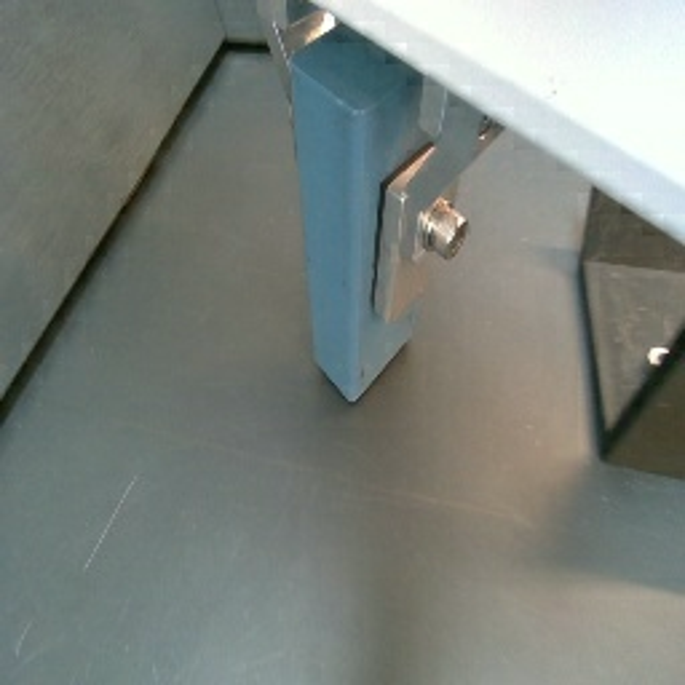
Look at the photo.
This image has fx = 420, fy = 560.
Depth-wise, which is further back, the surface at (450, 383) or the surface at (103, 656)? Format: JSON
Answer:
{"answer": "surface at (450, 383)"}
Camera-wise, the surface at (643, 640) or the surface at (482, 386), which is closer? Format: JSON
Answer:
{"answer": "surface at (643, 640)"}
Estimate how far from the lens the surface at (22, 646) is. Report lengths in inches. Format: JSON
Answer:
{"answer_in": 5.7}
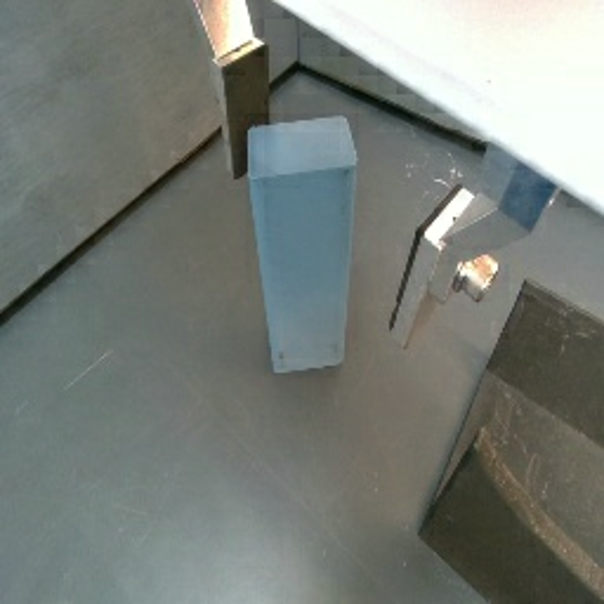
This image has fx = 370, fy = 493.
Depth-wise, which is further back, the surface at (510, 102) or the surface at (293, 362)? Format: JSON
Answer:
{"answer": "surface at (293, 362)"}
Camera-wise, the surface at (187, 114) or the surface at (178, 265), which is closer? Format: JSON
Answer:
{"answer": "surface at (178, 265)"}
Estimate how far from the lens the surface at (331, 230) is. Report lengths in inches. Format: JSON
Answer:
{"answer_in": 5.9}
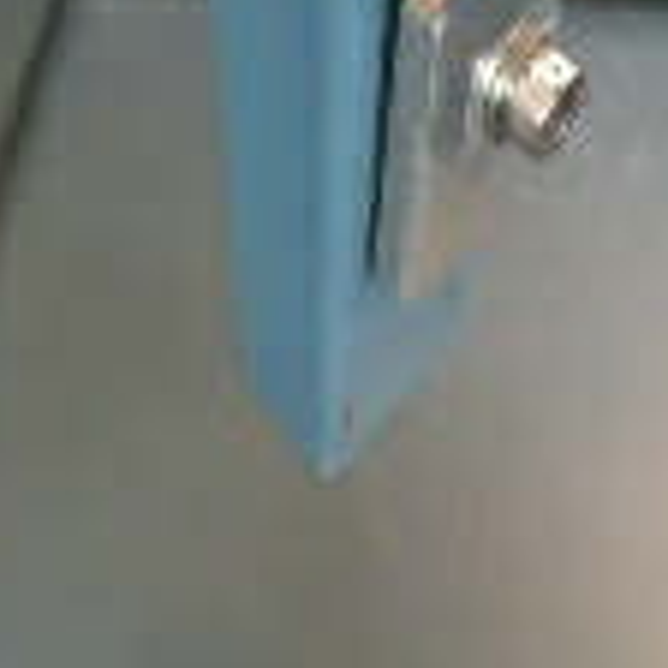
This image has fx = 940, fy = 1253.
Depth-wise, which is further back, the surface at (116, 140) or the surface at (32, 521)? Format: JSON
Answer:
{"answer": "surface at (116, 140)"}
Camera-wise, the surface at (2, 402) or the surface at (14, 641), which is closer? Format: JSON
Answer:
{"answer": "surface at (14, 641)"}
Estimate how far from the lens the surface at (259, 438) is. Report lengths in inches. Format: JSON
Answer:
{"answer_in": 10.1}
